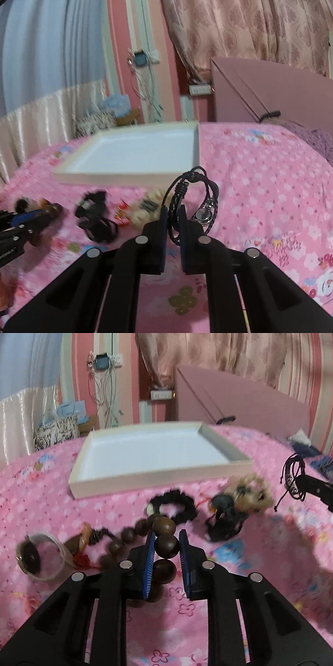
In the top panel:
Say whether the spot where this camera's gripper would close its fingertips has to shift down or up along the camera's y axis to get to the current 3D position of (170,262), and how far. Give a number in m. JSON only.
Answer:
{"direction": "down", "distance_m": 0.069}

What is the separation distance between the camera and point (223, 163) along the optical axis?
0.286 metres

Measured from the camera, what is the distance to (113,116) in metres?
0.840

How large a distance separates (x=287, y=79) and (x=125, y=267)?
1.300 m

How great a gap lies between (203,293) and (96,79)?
1.322 m

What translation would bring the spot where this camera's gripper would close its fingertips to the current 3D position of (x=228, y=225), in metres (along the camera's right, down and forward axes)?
(0.073, 0.038, 0.052)

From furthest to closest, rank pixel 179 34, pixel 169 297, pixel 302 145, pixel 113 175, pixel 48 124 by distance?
pixel 179 34, pixel 48 124, pixel 302 145, pixel 113 175, pixel 169 297

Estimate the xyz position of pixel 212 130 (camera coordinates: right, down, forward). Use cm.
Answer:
(12.8, -9.9, 42.0)

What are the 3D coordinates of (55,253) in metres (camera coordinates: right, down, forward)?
(-0.165, 0.127, 0.163)

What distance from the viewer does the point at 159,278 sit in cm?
13.6

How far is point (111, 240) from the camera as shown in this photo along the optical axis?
0.182 meters

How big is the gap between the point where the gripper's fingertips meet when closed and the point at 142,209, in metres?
0.076

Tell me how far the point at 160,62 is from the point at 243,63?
56.7cm

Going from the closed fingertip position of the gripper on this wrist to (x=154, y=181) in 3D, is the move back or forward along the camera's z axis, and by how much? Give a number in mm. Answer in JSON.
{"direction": "forward", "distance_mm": 130}

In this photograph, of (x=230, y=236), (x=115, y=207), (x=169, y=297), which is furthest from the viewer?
(x=115, y=207)

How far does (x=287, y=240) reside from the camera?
136 millimetres

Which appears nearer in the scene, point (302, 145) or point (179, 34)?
point (302, 145)

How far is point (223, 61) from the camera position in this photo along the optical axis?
800 mm

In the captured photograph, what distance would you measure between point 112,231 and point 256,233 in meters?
0.182

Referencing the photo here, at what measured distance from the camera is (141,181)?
0.264 metres

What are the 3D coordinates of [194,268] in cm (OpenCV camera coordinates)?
(1.2, 4.6, 5.9)

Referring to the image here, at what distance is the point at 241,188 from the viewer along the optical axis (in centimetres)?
22.7

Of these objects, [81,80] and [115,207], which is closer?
[115,207]

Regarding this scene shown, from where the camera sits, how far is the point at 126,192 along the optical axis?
0.886 ft

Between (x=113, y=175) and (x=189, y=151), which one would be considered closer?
(x=113, y=175)
